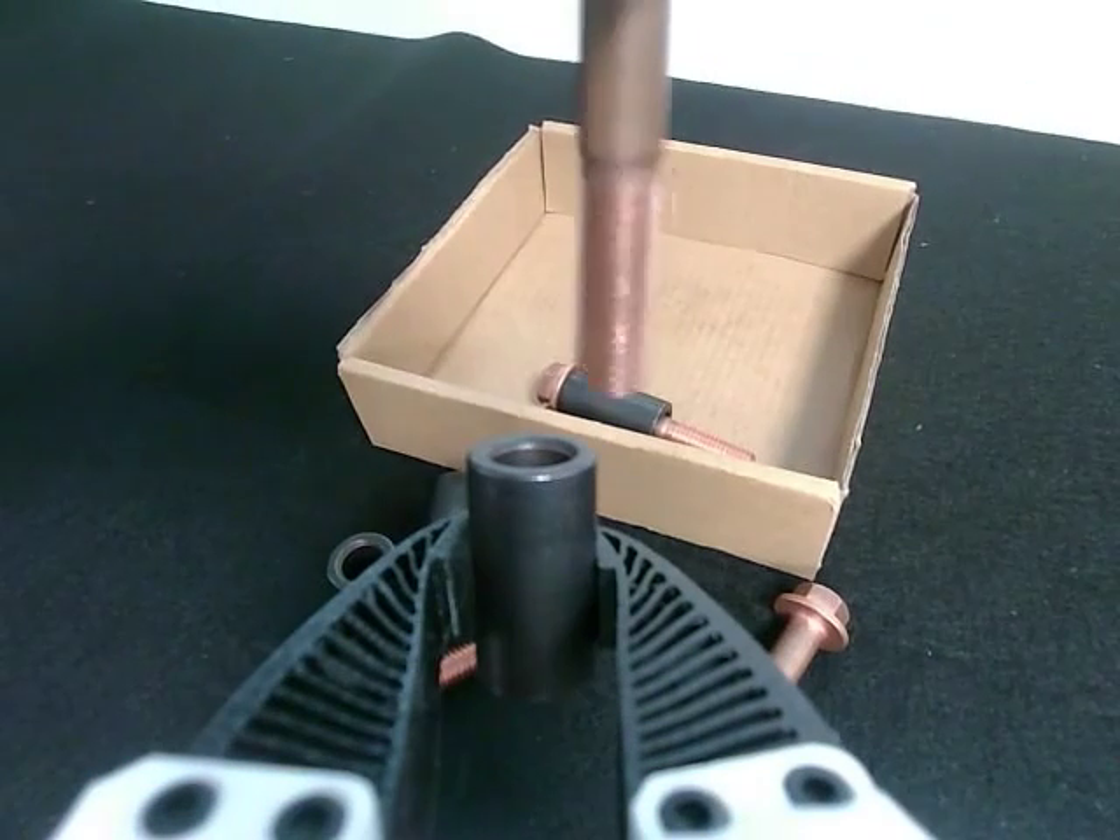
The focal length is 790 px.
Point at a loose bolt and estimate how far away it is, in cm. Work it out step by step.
Pixel: (805, 623)
Edges: (782, 593), (822, 650)
Size in the image = sqrt((822 - 782)^2 + (650 - 593)^2) = 70 px
True size: about 1.8 cm
Distance from the camera = focal length * true size / size in the image = 790 * 1.8 / 70 = 20.3 cm
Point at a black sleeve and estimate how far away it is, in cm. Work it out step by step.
Pixel: (531, 587)
Edges: (529, 437), (538, 697)
Size in the image = sqrt((538 - 529)^2 + (697 - 437)^2) = 260 px
True size: about 3.9 cm
Distance from the camera = focal length * true size / size in the image = 790 * 3.9 / 260 = 11.8 cm
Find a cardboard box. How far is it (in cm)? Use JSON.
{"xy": [440, 420], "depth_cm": 24.0}
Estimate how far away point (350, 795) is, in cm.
7.2
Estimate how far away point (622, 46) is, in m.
0.08
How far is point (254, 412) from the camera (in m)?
0.29
